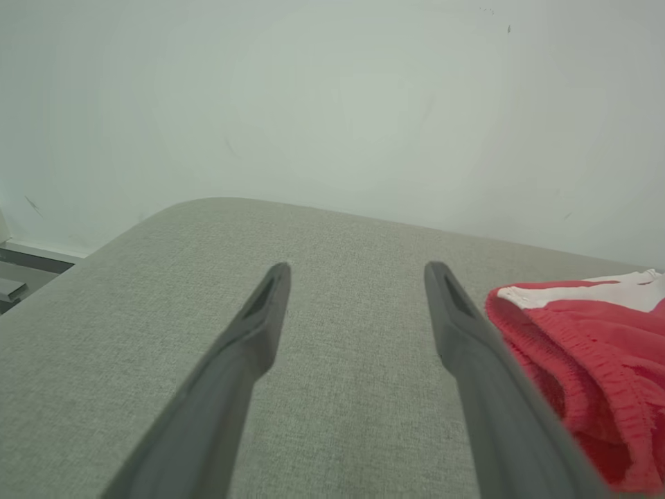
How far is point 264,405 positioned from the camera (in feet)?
0.647

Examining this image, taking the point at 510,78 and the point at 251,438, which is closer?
the point at 251,438

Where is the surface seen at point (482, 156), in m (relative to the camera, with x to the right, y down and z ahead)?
(0.240, -0.149, 0.524)

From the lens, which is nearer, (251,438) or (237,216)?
(251,438)

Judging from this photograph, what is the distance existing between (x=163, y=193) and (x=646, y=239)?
0.883m

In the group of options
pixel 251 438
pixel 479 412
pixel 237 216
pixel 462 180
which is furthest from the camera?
pixel 462 180

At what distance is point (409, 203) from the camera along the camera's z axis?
582mm

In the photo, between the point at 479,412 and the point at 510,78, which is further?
the point at 510,78

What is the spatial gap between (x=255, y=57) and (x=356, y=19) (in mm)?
162

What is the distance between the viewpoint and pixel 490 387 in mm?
65

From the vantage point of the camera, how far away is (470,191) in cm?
55.1

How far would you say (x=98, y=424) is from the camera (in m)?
0.186

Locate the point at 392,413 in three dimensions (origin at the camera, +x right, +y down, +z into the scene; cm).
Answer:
(3.6, 9.9, 19.5)

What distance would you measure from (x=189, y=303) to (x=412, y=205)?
0.419m

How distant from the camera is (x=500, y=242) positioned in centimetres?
40.1

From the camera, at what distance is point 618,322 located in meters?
0.191

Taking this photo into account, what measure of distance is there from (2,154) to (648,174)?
1.208 m

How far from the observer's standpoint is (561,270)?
35.0 cm

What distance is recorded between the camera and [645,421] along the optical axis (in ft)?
0.468

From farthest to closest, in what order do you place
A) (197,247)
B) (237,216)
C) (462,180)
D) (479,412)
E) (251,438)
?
(462,180)
(237,216)
(197,247)
(251,438)
(479,412)

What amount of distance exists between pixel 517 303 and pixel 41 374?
310mm

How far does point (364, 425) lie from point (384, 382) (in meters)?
0.033

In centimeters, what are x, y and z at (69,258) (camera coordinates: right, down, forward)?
(-61.2, 2.2, 79.8)
